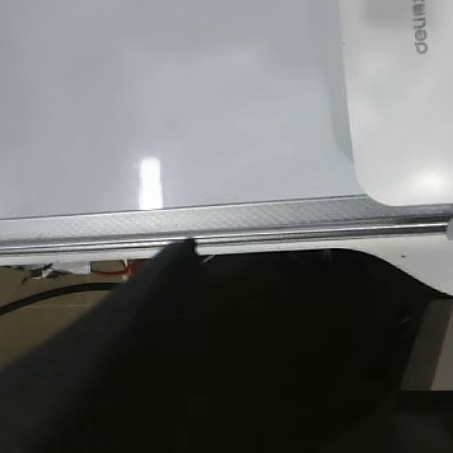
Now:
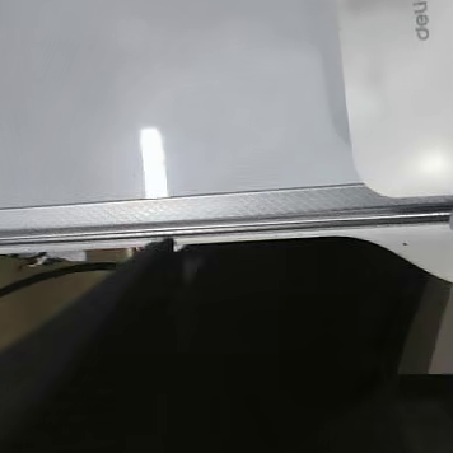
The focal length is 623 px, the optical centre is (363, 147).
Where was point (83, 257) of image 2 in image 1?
[87, 270]
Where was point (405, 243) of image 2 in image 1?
[404, 255]
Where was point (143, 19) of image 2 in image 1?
[155, 37]
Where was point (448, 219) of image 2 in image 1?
[445, 229]
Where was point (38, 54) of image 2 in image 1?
[53, 69]
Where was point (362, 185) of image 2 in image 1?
[363, 196]
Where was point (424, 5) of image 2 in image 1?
[423, 21]
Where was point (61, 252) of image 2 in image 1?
[67, 264]
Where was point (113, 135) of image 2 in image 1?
[123, 148]
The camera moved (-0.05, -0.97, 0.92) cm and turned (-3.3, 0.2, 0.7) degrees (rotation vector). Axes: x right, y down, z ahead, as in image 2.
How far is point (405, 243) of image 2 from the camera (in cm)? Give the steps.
In image 1: (404, 255)
Lens distortion: small
Without the rotation = (404, 255) rotated by (3.3, -0.2, -0.7) degrees = (403, 218)
Disparity in y = 218 - 243 = -25 px
Pixels from centre = 218 - 147 = 71 px
Depth = (focal length * move down - pixels from centre * move ahead) / disparity = (623 * (-0.97) - 71 * 0.92) / (-25) = (-604.31 - 65.32) / (-25) = -669.63 / (-25) = 26.8 cm
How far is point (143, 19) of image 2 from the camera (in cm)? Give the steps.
In image 1: (155, 37)
Lens distortion: small
Without the rotation = (155, 37) rotated by (3.3, -0.2, -0.7) degrees = (149, 2)
Disparity in y = 2 - 19 = -17 px
Pixels from centre = 2 - 147 = -145 px
Depth = (focal length * move down - pixels from centre * move ahead) / disparity = (623 * (-0.97) - (-145) * 0.92) / (-17) = (-604.31 - (-133.4)) / (-17) = -470.91 / (-17) = 27.7 cm
